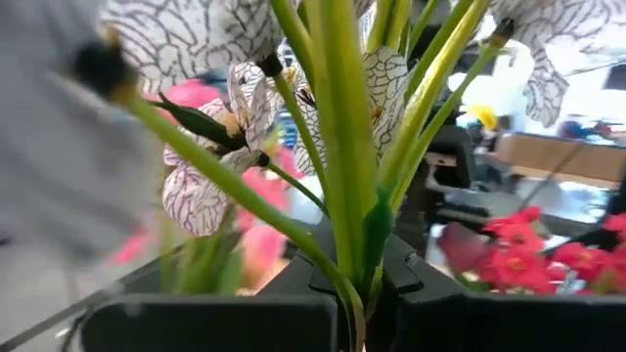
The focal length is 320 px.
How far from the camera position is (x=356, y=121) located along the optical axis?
0.06 m

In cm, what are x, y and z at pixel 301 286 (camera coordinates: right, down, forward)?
(-0.3, 2.1, 6.1)

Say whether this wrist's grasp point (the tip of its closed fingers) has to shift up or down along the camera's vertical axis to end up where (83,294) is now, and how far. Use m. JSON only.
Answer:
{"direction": "down", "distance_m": 0.662}

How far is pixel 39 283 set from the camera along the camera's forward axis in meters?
1.88

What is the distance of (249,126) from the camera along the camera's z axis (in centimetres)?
11.8

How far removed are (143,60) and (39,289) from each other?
243.9 centimetres

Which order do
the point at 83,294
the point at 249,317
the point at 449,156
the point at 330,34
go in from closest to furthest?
1. the point at 249,317
2. the point at 330,34
3. the point at 449,156
4. the point at 83,294

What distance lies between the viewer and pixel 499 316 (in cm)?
3.5

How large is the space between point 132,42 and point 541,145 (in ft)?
8.21

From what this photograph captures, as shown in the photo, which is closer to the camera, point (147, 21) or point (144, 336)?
point (144, 336)

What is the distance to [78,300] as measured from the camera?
178.7cm

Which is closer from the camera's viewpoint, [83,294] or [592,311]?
[592,311]

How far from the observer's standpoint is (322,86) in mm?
62

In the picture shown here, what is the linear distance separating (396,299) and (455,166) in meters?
0.24

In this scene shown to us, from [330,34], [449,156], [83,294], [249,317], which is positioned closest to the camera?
[249,317]

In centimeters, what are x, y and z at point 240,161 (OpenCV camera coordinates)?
(-2.8, -0.6, 11.6)

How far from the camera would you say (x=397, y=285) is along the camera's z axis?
0.204 feet

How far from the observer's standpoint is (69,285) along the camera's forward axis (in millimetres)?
1901

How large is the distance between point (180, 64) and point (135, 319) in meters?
0.05

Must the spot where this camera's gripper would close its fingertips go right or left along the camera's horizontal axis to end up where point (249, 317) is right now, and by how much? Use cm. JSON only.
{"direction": "left", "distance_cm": 1.7}

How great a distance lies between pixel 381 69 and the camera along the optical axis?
95 mm

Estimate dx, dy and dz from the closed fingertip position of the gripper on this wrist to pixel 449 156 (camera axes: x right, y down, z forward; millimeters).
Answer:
(105, -38, 163)

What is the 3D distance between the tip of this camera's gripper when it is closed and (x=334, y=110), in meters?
0.06

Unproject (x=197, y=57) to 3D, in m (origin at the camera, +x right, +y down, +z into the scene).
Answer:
(-0.026, -0.027, 0.069)

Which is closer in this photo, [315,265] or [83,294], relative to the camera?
[315,265]

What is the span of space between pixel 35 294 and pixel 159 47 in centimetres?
241.0
